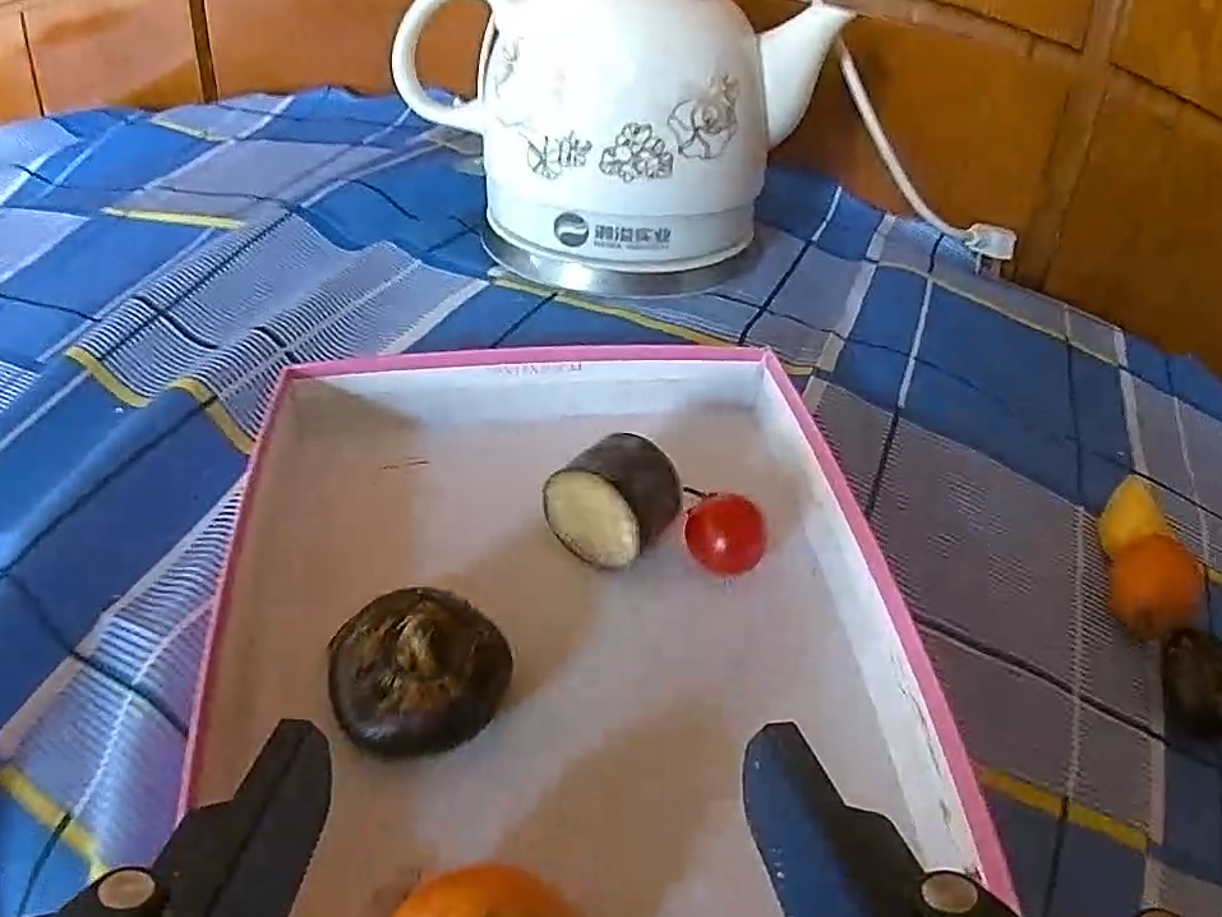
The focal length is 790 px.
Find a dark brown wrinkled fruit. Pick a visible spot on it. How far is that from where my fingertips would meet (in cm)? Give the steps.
Where the fingertips would meet: at (533, 731), depth ≈ 13.1 cm
Dark brown wrinkled fruit: at (420, 673), depth ≈ 19.3 cm
Ahead = object depth - fingertip depth = 19.3 - 13.1 = 6.2 cm
Right of the fingertips ≈ -2.8 cm
Down from the fingertips ≈ 0.2 cm
Total distance = sqrt(ahead^2 + right^2 + down^2) = sqrt(6.2^2 + (-2.8)^2 + 0.2^2) = 6.8 cm
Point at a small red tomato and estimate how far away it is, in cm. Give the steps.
Location: (723, 533)
Edges: (720, 494), (732, 578)
Apparent size = sqrt((732 - 720)^2 + (578 - 494)^2) = 85 px
Real size ≈ 2.6 cm
Distance = focal length * real size / apparent size = 790 * 2.6 / 85 = 24.2 cm
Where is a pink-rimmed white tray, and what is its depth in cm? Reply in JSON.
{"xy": [874, 556], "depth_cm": 21.7}
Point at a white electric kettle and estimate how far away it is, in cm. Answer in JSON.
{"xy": [625, 109], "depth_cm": 31.2}
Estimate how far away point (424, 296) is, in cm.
37.0
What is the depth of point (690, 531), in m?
0.24
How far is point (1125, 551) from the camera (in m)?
0.23
